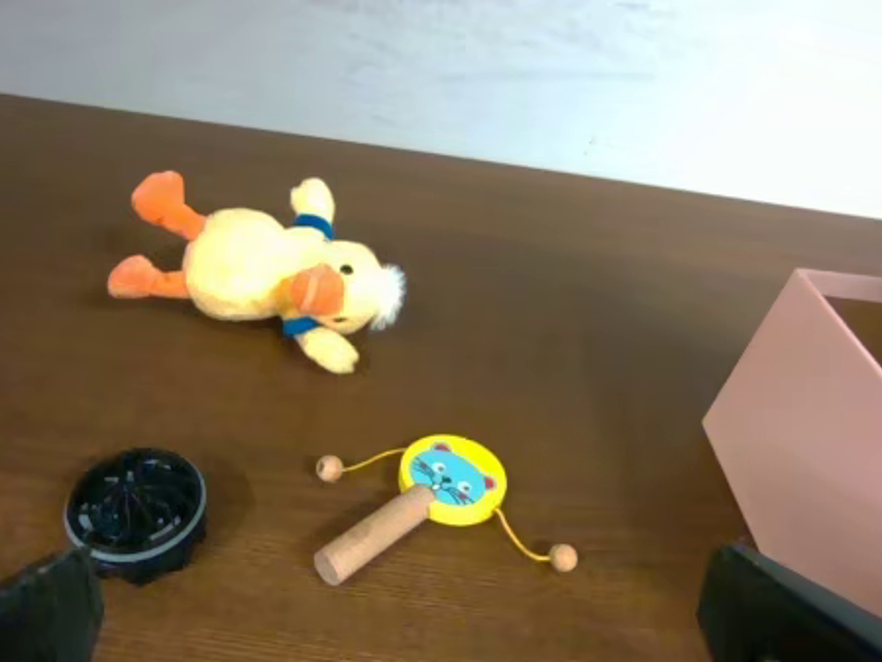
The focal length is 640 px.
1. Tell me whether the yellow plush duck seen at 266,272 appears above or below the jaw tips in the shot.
In the shot, the yellow plush duck seen at 266,272 is above the jaw tips.
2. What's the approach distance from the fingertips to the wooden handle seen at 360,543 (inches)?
4.8 inches along the approach axis.
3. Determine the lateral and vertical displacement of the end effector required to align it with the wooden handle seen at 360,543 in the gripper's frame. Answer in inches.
In the tool frame, pointing the fingers straight at the wooden handle seen at 360,543 calls for a shift of 0.7 inches left and 4.1 inches down.
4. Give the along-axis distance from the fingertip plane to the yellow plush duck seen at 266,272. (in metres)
It's 0.251 metres.
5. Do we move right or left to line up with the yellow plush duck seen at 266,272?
I'm going with left.
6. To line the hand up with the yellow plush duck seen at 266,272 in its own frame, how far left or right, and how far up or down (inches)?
Move the gripper 2.9 inches left and 1.5 inches down.
